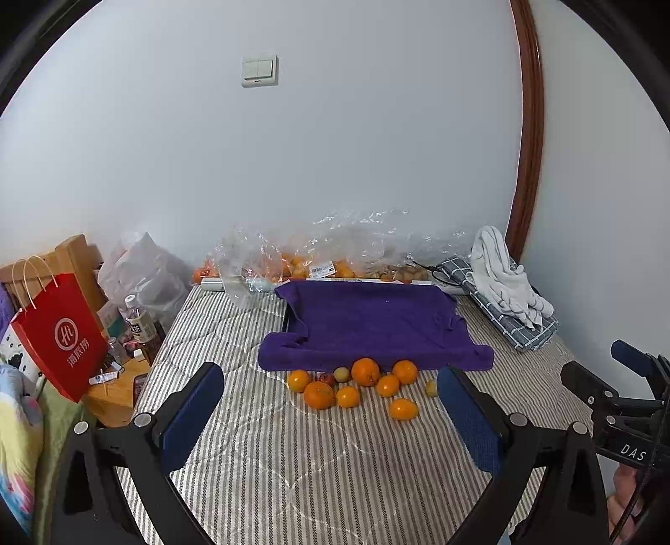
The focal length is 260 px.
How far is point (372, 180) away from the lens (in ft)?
1.968

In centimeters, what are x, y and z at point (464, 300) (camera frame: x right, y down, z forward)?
(32.8, 2.3, 57.3)

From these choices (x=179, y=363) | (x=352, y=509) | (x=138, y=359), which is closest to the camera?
(x=352, y=509)

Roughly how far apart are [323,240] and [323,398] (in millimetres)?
399

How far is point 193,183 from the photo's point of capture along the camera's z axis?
1.816 feet

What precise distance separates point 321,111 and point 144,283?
594mm

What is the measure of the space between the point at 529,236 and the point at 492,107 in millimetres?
424

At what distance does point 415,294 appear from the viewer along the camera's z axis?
0.541 m

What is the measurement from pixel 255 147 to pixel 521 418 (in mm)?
655

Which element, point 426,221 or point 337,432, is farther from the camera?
point 426,221

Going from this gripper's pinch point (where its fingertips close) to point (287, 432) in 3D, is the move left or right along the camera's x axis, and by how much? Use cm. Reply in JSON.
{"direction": "left", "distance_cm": 5.5}

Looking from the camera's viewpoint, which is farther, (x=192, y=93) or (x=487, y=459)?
(x=192, y=93)

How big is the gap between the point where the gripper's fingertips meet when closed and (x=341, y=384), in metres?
0.259

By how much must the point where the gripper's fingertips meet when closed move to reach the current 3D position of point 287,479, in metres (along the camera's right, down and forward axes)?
(-0.049, 0.183, 0.106)

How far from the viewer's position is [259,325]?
0.468 meters

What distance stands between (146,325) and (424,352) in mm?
580

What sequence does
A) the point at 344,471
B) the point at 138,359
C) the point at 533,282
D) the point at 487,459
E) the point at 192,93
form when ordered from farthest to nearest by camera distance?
the point at 533,282 > the point at 138,359 > the point at 192,93 > the point at 344,471 > the point at 487,459

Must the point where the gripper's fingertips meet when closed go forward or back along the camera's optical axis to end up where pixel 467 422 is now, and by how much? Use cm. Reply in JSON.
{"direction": "back", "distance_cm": 5.3}

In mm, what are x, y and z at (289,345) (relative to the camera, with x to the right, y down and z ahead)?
(-63, 82, 383)

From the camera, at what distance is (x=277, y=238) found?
63.1 centimetres

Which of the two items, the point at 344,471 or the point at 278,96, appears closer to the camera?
the point at 344,471

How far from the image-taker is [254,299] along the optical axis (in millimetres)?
534

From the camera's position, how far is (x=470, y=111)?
1.638 ft

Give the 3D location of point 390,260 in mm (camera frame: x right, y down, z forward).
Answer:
(145, -73, 611)

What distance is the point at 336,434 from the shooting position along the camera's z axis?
294 mm

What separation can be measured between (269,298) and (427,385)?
0.360 m

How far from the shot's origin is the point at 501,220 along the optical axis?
685mm
